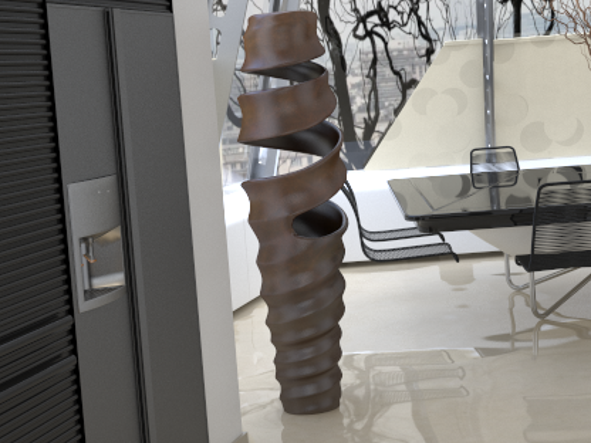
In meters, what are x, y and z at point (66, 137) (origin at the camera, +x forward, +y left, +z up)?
(3.87, 0.70, 0.26)

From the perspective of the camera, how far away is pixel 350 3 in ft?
32.8

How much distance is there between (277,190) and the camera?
5.58 metres

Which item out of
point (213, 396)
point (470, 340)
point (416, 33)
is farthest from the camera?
point (416, 33)

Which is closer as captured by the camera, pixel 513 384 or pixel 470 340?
pixel 513 384

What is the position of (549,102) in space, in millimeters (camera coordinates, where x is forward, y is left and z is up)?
(10238, -2079, 972)

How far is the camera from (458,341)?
7051 millimetres

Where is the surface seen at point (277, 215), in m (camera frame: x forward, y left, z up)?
(5.58, 0.08, 0.03)

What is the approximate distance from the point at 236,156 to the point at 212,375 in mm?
5104

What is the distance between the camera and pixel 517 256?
691 cm

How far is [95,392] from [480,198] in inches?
148

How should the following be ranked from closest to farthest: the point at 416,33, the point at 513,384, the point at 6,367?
the point at 6,367 → the point at 513,384 → the point at 416,33

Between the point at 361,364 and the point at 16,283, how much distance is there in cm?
338

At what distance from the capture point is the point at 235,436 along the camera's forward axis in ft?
17.3

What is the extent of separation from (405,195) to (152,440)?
375 cm

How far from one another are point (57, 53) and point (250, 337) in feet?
13.2

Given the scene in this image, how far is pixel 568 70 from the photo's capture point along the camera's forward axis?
10125 mm

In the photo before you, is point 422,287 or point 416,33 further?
point 416,33

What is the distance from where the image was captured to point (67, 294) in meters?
3.86

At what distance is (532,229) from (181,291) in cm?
286

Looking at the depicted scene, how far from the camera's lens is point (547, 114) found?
33.7ft

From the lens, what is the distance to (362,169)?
10.5 m
